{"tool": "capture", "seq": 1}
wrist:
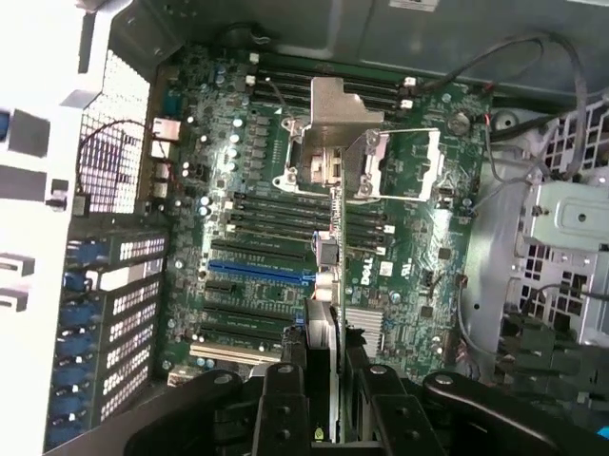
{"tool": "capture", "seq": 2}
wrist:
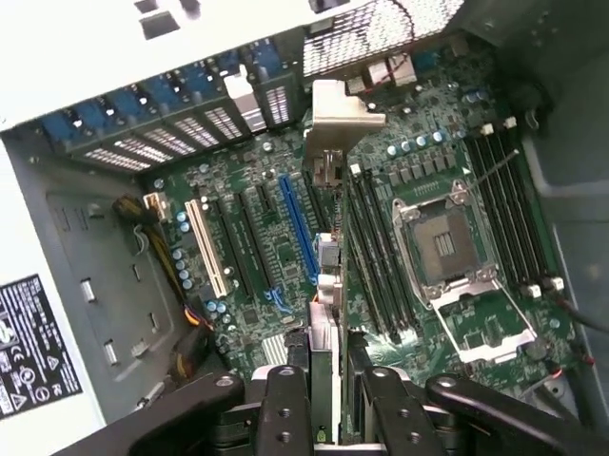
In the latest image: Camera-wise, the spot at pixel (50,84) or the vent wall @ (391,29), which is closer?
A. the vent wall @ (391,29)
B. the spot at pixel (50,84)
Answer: B
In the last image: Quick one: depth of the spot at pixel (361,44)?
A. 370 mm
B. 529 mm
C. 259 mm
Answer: C
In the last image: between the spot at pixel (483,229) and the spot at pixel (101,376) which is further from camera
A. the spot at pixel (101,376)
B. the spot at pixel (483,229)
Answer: B
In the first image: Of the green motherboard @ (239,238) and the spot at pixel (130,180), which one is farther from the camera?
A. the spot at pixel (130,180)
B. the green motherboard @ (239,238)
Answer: B
